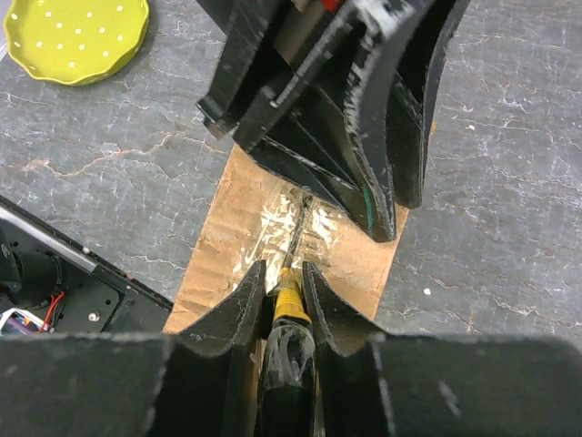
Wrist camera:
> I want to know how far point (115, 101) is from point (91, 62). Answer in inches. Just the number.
2.5
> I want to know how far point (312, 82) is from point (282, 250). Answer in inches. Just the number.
4.0
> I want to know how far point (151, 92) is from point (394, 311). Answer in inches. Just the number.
16.0
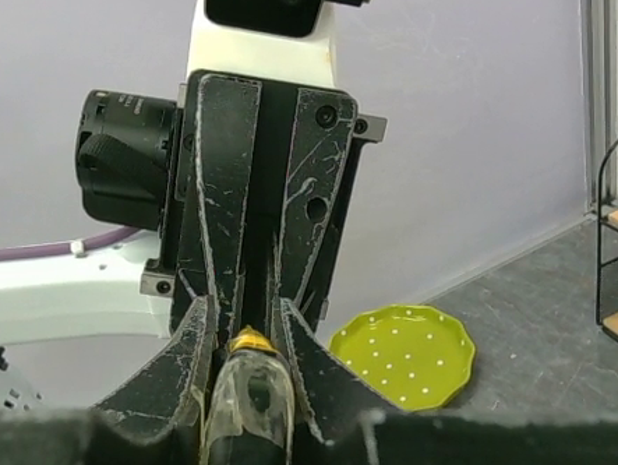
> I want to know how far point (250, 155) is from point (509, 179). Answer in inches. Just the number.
30.2
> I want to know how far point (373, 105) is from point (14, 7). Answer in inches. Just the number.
17.5
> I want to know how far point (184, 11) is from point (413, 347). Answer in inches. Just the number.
20.0
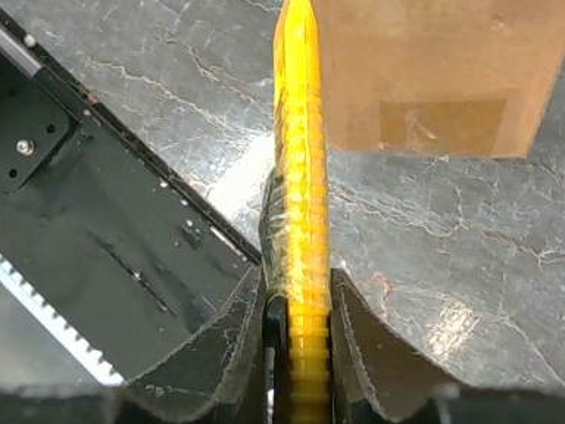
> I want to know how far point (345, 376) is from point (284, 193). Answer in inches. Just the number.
1.9
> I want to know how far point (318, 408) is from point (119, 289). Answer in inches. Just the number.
12.2
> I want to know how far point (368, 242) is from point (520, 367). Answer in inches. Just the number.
4.7
